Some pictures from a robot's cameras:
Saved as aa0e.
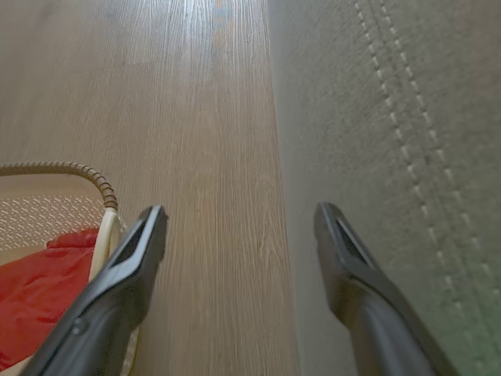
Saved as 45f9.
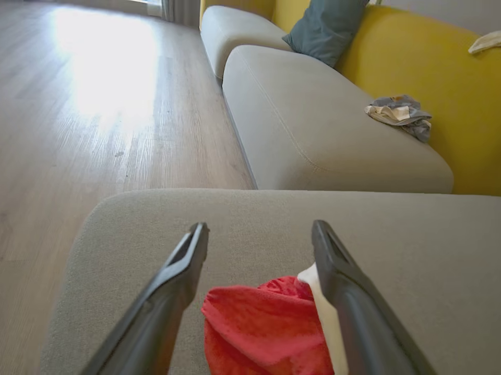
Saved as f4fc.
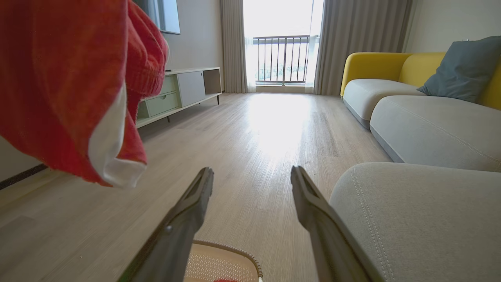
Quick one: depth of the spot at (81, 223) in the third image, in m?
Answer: 0.803 metres
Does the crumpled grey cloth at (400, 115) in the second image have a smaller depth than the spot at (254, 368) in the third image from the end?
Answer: No
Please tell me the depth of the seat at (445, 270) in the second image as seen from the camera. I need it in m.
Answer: 0.410 metres
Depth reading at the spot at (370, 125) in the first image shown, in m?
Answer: 0.142 metres
